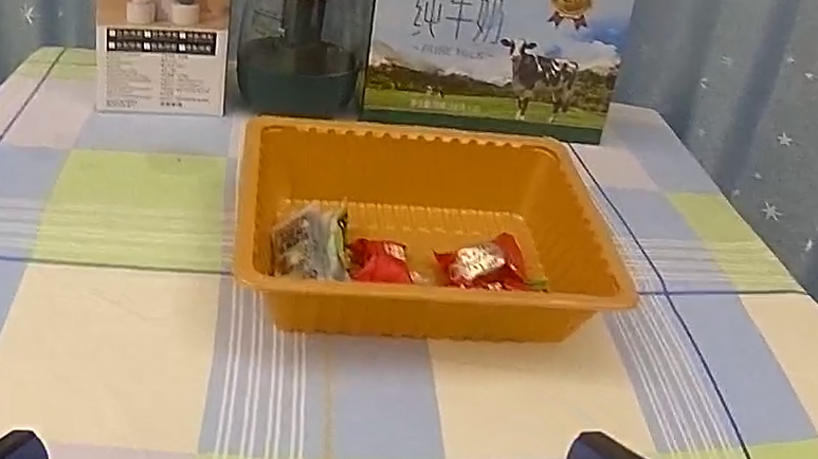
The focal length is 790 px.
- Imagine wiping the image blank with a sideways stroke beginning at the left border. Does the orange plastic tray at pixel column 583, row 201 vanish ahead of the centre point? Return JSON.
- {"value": "no"}
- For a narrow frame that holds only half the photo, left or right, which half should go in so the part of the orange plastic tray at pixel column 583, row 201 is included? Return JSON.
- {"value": "right"}
